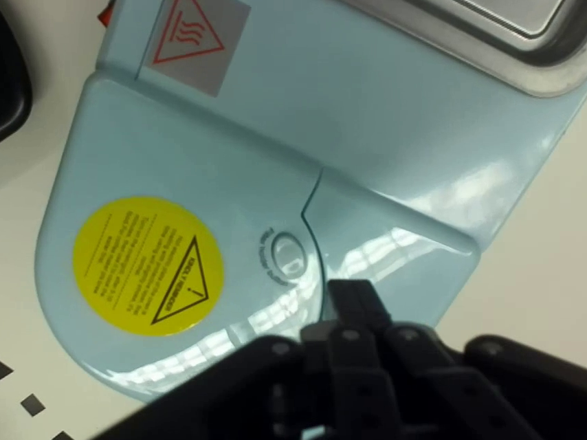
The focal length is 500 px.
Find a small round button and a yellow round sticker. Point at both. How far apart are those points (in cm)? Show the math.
Small round button: pixel (289, 256), depth ~ 20.7 cm
Yellow round sticker: pixel (149, 267), depth ~ 21.2 cm
Offset in the image plane ~ 5.9 cm
Depth offset = 21.2 - 20.7 = 0.5 cm
Total distance = sqrt(offset in the image plane**2 + depth offset**2) = sqrt(5.9**2 + 0.5**2) = 5.9 cm
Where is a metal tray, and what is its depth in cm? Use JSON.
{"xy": [537, 42], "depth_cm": 19.2}
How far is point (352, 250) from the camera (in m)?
0.21
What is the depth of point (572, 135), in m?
0.40
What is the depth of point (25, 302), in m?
0.45
